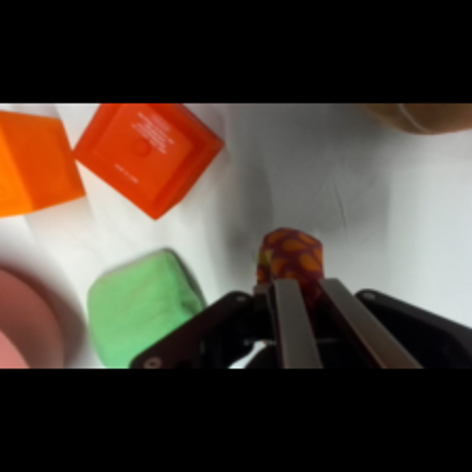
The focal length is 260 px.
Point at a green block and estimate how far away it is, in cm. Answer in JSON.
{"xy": [131, 308], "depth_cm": 18.1}
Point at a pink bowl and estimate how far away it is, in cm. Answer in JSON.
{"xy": [28, 325], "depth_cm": 18.0}
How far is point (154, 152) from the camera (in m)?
0.128
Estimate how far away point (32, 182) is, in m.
0.145
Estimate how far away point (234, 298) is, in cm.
10.9
